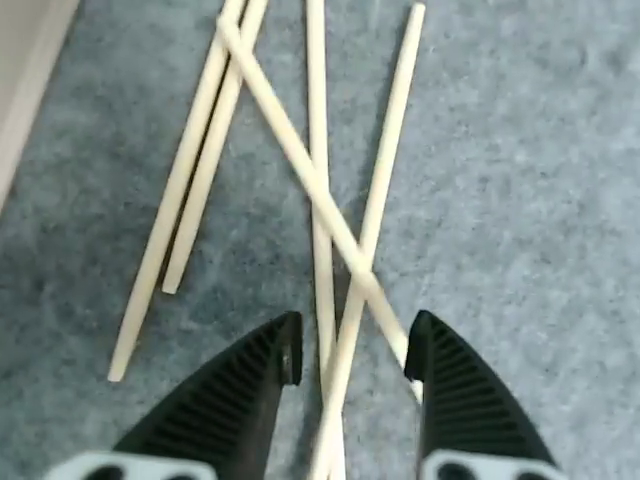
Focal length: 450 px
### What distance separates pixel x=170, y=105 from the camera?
roughly 0.148 m

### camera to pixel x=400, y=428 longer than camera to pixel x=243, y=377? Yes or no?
yes

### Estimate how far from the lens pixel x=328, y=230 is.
roughly 0.143 m

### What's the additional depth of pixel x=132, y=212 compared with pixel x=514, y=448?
roughly 0.066 m

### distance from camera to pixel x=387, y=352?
roughly 0.142 m

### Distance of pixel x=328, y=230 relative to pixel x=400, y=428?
roughly 0.066 m

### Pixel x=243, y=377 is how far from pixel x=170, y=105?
roughly 0.095 m

